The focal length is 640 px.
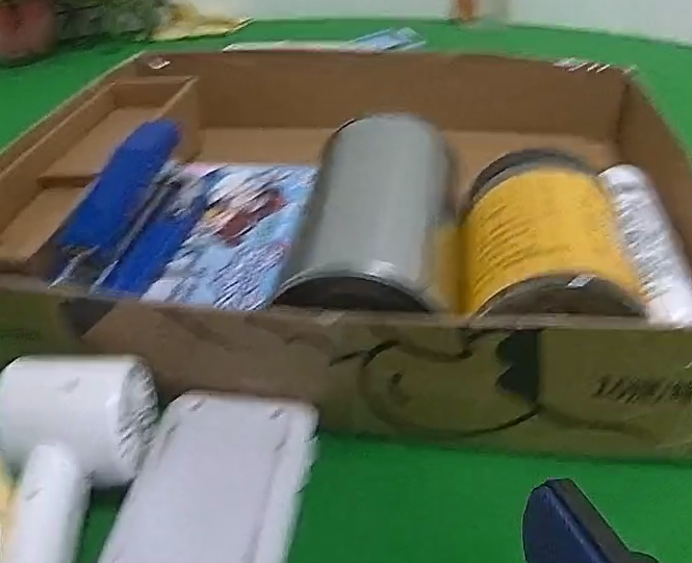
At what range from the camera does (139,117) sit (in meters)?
0.56

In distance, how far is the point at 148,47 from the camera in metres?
1.08

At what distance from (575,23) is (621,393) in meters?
1.00

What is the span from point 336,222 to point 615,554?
0.795 ft

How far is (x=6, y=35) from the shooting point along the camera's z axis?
105.7 cm

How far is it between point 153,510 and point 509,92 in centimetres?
49.8

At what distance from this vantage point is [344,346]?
0.905 ft

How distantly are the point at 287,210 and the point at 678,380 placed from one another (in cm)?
26.8

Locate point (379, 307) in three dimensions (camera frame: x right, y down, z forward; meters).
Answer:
(0.015, 0.011, 0.281)

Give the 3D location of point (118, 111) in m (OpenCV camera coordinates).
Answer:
(-0.219, -0.167, 0.575)

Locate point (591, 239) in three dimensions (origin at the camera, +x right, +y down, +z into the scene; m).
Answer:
(0.114, -0.019, 0.278)

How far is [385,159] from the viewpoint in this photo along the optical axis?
36.2cm

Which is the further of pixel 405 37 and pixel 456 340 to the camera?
pixel 405 37

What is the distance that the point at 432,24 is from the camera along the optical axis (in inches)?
42.56

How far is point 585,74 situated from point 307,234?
15.38 inches

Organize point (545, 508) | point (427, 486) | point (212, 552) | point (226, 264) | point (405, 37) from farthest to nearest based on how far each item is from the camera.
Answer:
point (405, 37) → point (226, 264) → point (427, 486) → point (212, 552) → point (545, 508)

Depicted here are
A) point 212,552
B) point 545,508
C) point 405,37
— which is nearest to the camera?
point 545,508

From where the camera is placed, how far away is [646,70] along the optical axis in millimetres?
852

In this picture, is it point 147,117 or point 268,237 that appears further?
point 147,117

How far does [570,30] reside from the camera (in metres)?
1.05

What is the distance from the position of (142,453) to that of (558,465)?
20.1 cm

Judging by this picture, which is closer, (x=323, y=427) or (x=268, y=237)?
(x=323, y=427)

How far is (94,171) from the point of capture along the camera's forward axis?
0.47 metres
